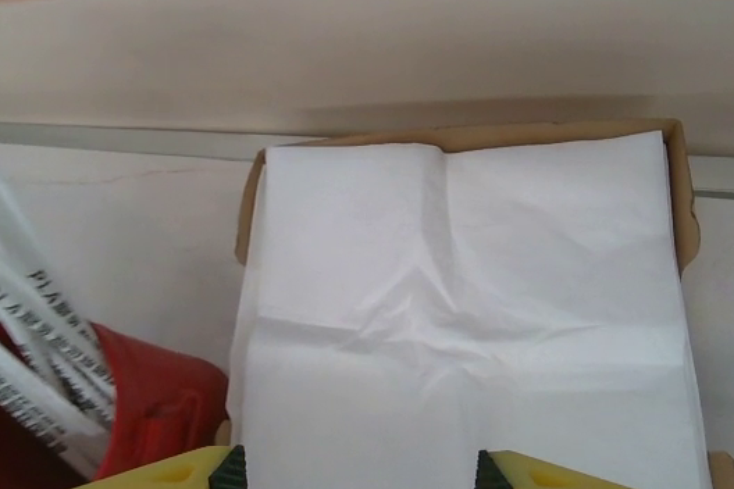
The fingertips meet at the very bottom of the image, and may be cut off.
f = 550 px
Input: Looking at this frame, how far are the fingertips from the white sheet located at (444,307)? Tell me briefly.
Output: About 6.7 in from the white sheet.
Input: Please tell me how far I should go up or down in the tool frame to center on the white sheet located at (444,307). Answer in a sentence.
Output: You'd move 2.2 in down.
